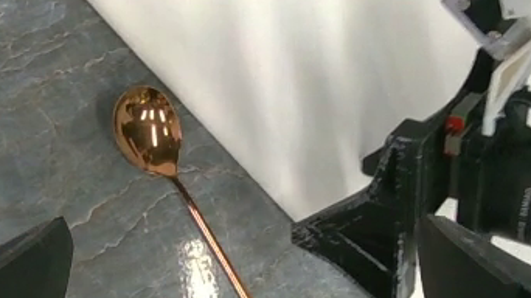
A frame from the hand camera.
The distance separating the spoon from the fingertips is 203 mm.
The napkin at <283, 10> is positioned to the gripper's right.
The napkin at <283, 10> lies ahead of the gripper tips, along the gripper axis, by 255 mm.
